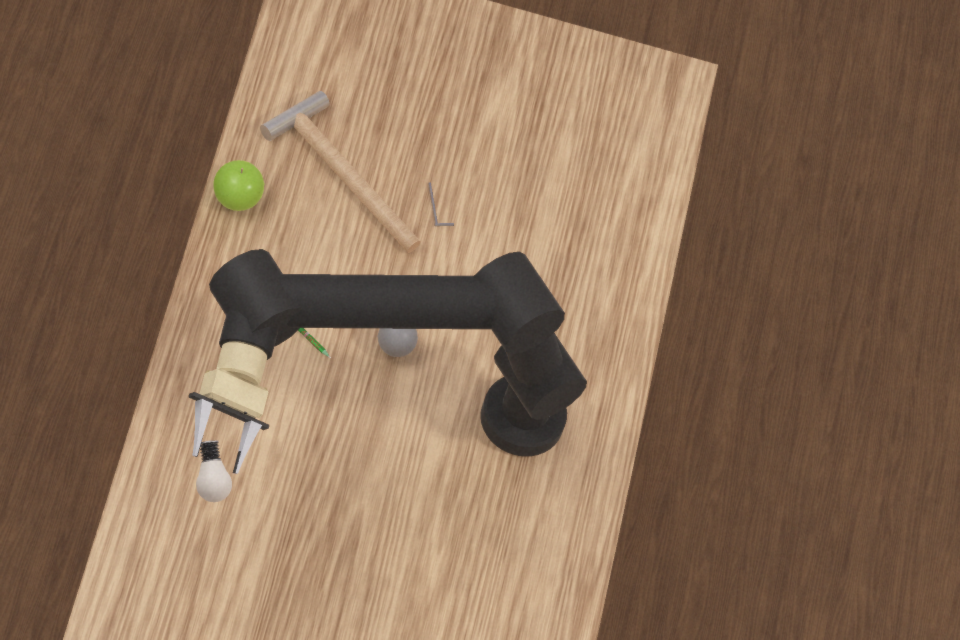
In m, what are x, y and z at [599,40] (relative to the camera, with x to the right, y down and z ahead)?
(0.183, -0.427, 4.961)

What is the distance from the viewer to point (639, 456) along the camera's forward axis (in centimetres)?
550.4

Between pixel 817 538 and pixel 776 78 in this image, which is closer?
pixel 817 538

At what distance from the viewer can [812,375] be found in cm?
565.2

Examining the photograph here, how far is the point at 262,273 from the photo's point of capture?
13.693 ft

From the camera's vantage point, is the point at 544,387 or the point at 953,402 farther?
the point at 953,402

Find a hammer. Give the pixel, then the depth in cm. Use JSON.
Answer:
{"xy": [338, 163], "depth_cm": 472.8}

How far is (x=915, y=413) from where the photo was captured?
18.533 ft

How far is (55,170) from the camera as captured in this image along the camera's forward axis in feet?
18.355

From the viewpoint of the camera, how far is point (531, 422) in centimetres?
452.0

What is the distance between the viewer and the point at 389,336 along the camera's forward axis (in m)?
4.560

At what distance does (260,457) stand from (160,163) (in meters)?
1.275

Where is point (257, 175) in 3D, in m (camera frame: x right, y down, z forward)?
(-0.319, -0.207, 4.648)

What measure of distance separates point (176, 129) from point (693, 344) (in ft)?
3.212

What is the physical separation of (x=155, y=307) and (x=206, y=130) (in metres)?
0.380

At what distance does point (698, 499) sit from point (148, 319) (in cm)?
97.7

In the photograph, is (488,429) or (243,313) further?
(488,429)

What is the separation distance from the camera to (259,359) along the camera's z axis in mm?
4154
